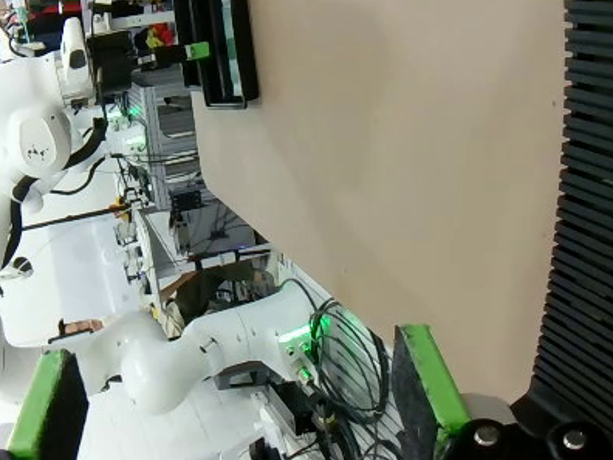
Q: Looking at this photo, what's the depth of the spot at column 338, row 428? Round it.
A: about 109 centimeters
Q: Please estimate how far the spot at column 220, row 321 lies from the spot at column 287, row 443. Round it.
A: about 44 centimeters
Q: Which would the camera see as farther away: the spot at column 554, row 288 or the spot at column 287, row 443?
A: the spot at column 287, row 443
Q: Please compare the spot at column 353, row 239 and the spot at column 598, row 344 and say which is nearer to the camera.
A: the spot at column 598, row 344
